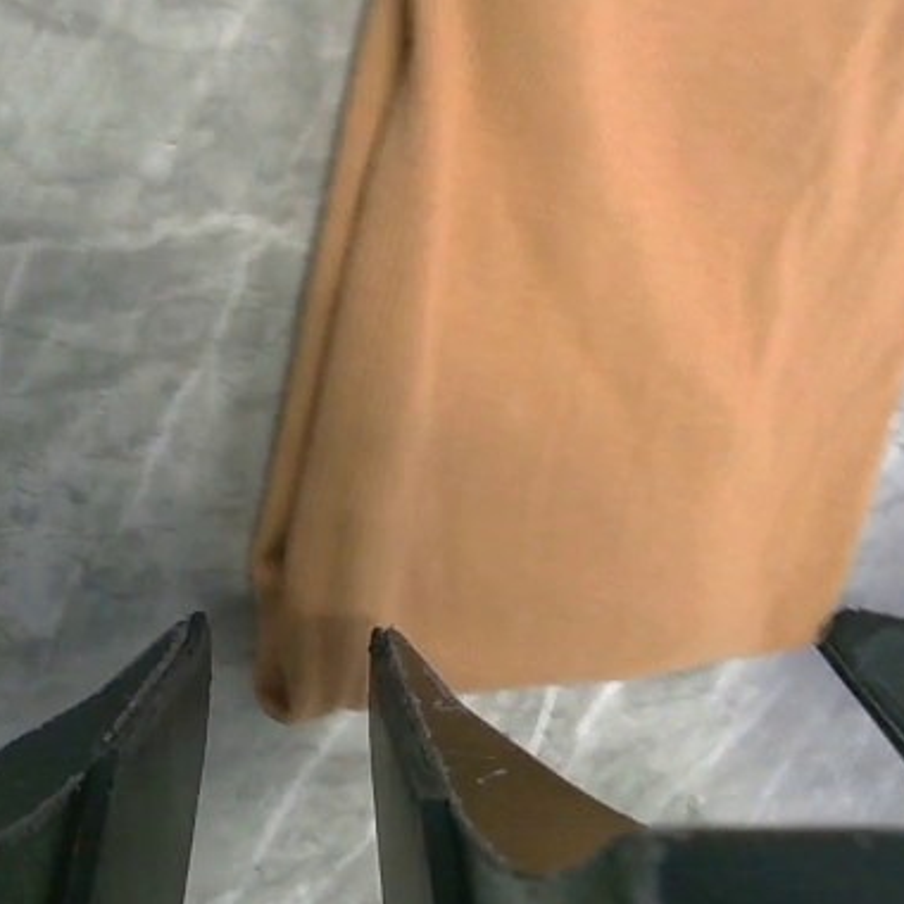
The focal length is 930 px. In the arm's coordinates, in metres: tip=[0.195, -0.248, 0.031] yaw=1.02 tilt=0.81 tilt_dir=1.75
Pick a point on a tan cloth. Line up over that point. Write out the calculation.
Tan cloth: pixel (648, 196)
Spot straight below the gripper: (225, 603)
Offset right in the picture ≈ 0.092 m
Offset up in the picture ≈ 0.067 m
Picture right, in the arm's axes = (cos(yaw), sin(yaw)) = (cos(1.02), sin(1.02)) = (0.523, 0.852)
Picture up, in the arm's axes = (-sin(yaw), cos(yaw)) = (-0.852, 0.523)
Move = offset right × picture right + offset up × picture up = 0.092 × (0.523, 0.852) + 0.067 × (-0.852, 0.523) = (-0.009, 0.113) m
Goal = tip + move = (0.195, -0.248) + (-0.009, 0.113) = (0.186, -0.135) m
Length of the move = √((-0.009)² + 0.113²) = 0.113 m
Lined up before moving (within 0.02 m)? 0.113 ≥ 0.02, so no
